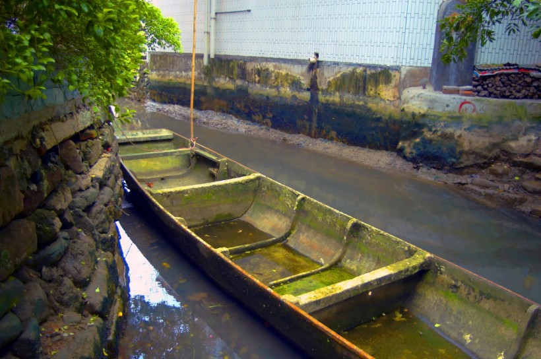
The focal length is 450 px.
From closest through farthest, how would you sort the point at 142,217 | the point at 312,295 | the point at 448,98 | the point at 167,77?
the point at 312,295
the point at 142,217
the point at 448,98
the point at 167,77

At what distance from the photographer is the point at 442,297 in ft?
13.3

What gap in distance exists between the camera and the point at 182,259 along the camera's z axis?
18.2ft

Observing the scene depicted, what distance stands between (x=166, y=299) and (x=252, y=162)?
501 centimetres

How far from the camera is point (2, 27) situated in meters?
2.06

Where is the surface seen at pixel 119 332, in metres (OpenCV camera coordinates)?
(-1.30, 1.31, 3.85)

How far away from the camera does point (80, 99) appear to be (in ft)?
13.1

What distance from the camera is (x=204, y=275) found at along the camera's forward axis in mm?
5105

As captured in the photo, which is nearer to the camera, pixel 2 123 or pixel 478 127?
pixel 2 123

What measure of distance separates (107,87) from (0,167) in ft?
3.33

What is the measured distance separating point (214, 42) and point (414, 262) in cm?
1158

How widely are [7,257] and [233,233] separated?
384 cm

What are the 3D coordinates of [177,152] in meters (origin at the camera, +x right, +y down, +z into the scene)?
(-1.63, -0.48, 7.83)

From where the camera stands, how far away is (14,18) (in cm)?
229

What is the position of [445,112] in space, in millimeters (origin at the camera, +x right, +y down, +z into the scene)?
(3132, -1202, 8070)

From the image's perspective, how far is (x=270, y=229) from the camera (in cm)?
594

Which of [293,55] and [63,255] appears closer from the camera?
[63,255]

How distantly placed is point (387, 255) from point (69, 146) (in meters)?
3.12

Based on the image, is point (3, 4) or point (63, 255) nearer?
point (3, 4)

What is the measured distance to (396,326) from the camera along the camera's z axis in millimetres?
4016

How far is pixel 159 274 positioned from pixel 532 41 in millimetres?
7046

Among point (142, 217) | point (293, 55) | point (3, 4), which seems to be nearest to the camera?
point (3, 4)

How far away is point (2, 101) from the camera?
6.43 ft
